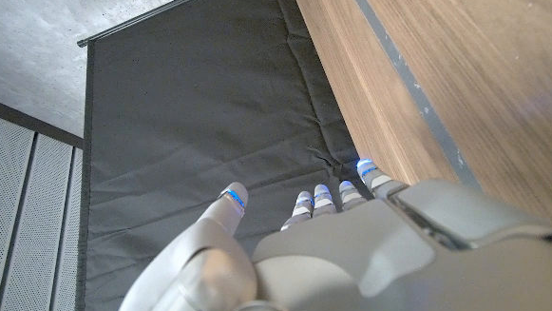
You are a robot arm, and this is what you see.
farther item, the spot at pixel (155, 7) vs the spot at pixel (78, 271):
the spot at pixel (155, 7)
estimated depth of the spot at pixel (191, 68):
28.0 inches
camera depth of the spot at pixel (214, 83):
26.4 inches
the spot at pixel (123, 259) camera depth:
22.7 inches
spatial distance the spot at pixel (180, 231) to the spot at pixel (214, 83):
16.3 inches
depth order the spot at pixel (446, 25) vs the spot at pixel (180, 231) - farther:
the spot at pixel (180, 231)
